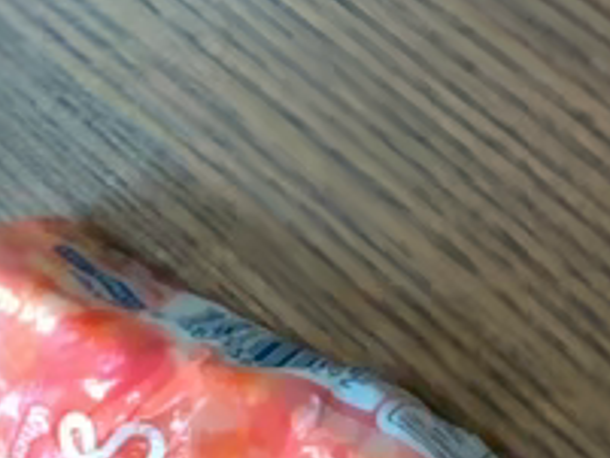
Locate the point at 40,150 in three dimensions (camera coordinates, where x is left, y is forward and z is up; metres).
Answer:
(0.039, 0.141, 0.011)

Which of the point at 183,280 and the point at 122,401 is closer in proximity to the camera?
the point at 122,401

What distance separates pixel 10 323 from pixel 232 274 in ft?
0.105

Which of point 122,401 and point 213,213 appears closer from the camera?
point 122,401

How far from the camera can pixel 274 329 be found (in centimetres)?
13.4

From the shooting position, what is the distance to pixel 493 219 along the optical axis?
0.123 metres

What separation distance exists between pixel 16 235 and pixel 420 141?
5.3 centimetres

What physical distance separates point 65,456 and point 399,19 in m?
0.067

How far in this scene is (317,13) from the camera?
0.414ft

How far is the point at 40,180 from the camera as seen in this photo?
142 millimetres

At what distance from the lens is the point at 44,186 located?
5.60 inches

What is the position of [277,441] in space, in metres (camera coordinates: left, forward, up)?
(0.003, 0.110, -0.024)

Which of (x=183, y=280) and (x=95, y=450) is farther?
(x=183, y=280)

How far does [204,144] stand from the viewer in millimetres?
133

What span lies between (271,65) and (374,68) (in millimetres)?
14

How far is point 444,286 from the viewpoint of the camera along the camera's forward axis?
0.413 feet

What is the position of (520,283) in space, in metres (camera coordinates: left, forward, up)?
(-0.026, 0.123, -0.007)

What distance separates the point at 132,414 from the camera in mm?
113

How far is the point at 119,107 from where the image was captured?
0.448 ft

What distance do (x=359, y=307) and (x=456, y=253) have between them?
0.015 metres

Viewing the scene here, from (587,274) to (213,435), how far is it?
0.158 feet
